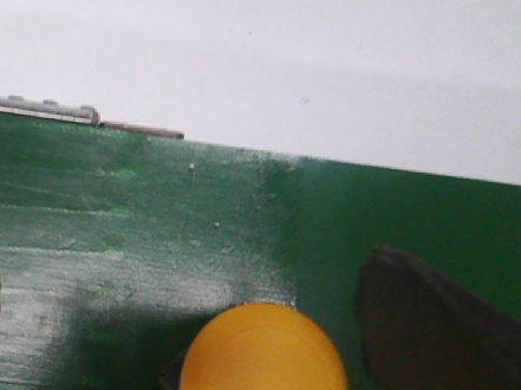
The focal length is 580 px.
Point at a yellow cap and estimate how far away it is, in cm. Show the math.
Location: (264, 376)
Opposite edges: (181, 384), (346, 384)
Span in the image = 346 - 181 = 165 px
Actual span ~ 3.8 cm
Depth = focal length * actual span / span in the image = 580 * 3.8 / 165 = 13.4 cm
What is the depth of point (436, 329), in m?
0.09
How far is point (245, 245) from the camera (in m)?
0.21
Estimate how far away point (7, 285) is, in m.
0.20
